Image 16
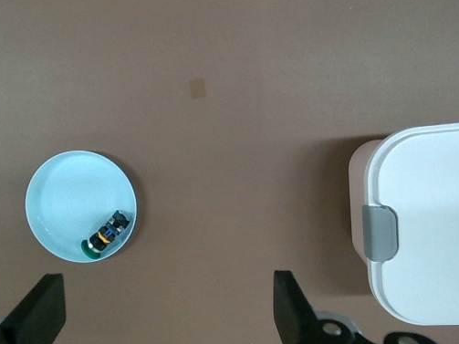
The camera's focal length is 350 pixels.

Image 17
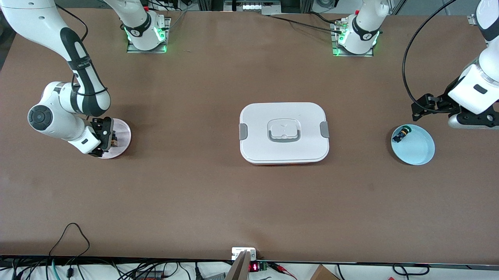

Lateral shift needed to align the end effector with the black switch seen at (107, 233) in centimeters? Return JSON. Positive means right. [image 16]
{"right_cm": -12.5}
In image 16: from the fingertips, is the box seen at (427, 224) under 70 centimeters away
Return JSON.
{"value": true}
